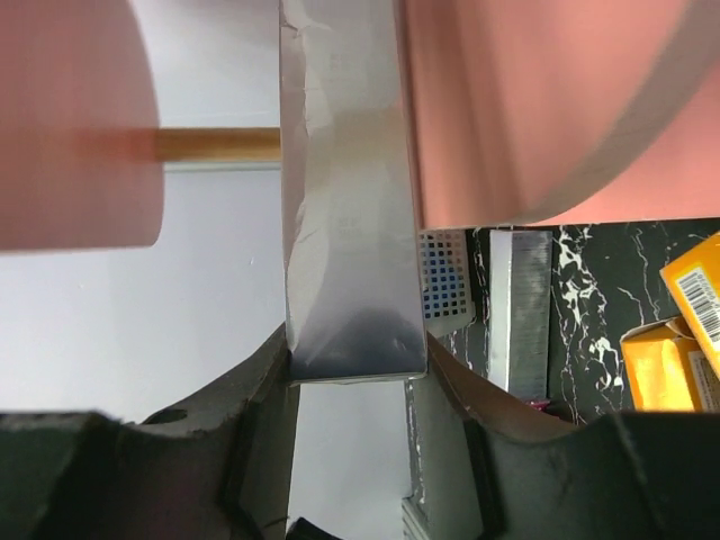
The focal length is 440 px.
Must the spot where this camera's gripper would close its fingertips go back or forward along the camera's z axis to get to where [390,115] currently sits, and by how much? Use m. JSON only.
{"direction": "back", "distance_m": 0.023}

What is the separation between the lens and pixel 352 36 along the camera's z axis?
0.130 m

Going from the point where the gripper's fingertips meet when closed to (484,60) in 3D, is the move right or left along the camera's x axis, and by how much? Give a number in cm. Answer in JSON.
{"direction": "right", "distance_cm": 4.0}

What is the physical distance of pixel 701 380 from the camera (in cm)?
23.6

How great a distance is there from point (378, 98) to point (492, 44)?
42 millimetres

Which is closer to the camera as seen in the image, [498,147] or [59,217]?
[498,147]

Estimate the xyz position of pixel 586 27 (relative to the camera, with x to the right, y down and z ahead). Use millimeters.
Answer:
(49, -55, 96)

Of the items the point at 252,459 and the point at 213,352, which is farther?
the point at 213,352

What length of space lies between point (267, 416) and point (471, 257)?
504 mm

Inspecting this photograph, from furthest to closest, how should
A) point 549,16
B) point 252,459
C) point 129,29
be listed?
1. point 129,29
2. point 549,16
3. point 252,459

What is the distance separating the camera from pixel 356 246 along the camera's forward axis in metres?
0.119

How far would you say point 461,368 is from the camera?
99mm

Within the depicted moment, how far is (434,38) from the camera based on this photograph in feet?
0.567

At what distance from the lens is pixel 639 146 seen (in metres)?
0.101

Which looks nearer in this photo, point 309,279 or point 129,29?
point 309,279

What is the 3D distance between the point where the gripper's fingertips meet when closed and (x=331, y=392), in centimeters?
78.4

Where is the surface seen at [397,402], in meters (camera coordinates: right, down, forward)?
(0.070, 0.269, 0.930)

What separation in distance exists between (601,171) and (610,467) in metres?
0.094

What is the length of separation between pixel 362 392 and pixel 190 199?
510 mm

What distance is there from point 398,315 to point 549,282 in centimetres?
34.1

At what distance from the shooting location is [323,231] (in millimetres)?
120

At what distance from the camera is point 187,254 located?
2.728 ft

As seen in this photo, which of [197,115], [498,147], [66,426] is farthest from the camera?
[197,115]

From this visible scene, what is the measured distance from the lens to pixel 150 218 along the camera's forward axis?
33.5cm

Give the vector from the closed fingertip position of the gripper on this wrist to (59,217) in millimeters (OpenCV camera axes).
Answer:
(-128, -44, 36)

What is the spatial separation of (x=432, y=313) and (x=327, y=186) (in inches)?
16.43

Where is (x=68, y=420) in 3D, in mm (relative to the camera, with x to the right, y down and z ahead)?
(-23, 11, 33)
